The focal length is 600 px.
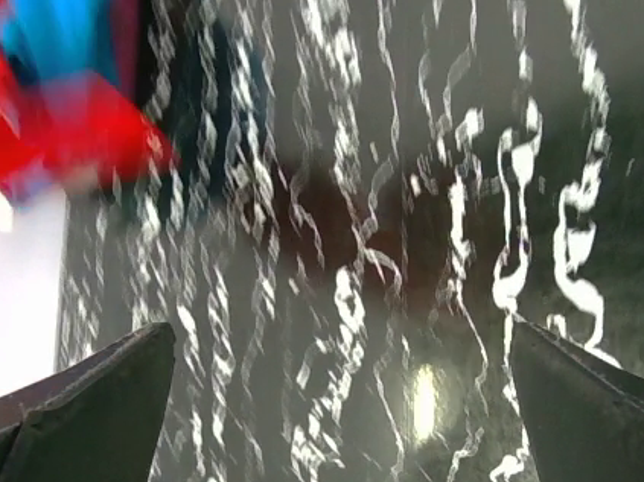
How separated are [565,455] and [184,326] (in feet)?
1.679

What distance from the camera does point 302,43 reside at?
517 mm

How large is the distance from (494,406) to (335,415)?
0.130m

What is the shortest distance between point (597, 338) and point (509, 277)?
0.203ft

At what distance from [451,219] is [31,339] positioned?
678 millimetres

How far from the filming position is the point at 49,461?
0.089 metres

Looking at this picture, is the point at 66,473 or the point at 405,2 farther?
the point at 405,2

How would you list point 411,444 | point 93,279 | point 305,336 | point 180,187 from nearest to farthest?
point 411,444
point 305,336
point 180,187
point 93,279

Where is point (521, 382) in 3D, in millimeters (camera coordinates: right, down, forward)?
(49, 35, 142)

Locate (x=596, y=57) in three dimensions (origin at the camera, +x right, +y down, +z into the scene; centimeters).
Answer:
(15.2, -10.2, 32.7)

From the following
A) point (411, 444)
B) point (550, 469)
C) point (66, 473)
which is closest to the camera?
point (66, 473)

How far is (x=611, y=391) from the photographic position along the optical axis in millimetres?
95

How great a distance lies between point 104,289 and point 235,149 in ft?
0.917

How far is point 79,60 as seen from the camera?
64.4cm

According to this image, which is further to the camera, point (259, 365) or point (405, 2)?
point (259, 365)

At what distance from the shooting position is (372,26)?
0.458 metres

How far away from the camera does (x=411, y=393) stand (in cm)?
38.3

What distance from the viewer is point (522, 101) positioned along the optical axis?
0.356 metres

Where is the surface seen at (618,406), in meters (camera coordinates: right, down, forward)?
(0.046, 0.026, 0.089)

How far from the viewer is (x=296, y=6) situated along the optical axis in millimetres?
530

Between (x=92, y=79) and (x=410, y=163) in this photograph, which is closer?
(x=410, y=163)

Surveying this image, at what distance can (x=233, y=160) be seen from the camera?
56.5 cm

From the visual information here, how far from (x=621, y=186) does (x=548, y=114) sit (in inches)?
2.48
